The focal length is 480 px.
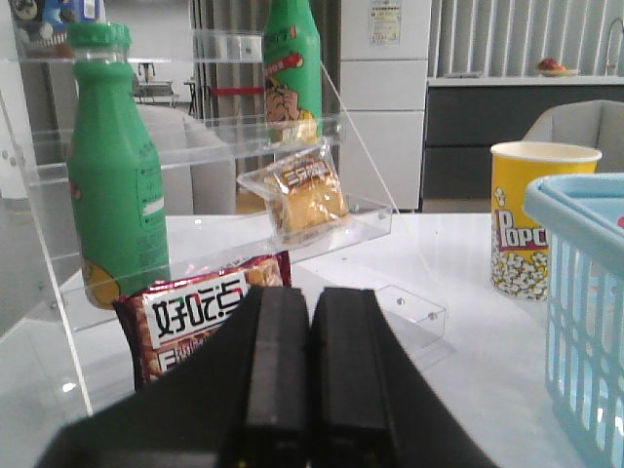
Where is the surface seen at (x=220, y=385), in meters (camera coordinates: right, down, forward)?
(-0.014, 0.027, 0.075)

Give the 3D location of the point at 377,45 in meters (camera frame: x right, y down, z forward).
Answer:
(0.455, -1.171, 3.366)

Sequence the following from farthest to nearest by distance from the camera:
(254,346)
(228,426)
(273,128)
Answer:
(273,128) → (254,346) → (228,426)

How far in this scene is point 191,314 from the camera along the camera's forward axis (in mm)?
350

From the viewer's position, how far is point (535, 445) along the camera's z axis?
1.207 feet

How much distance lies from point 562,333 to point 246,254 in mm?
259

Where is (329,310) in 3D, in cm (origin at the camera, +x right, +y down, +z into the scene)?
(0.3, 2.1, 10.1)

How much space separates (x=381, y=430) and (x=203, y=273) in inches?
12.90

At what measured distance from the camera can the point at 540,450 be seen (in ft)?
1.186

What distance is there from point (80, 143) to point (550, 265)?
1.202ft

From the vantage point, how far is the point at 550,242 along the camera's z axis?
377 mm

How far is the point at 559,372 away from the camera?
0.384 metres

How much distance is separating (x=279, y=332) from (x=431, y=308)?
1.676ft

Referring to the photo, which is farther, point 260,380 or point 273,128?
point 273,128

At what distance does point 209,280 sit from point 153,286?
0.040 m

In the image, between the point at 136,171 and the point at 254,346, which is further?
the point at 136,171

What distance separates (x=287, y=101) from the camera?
1.706ft

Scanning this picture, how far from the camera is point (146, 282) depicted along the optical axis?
1.209 feet

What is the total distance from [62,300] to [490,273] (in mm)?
508

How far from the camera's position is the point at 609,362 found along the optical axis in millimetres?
304

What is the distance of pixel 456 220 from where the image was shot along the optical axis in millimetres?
890

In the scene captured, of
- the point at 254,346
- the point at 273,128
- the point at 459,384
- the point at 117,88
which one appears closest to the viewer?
the point at 254,346

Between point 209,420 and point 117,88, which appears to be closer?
point 209,420
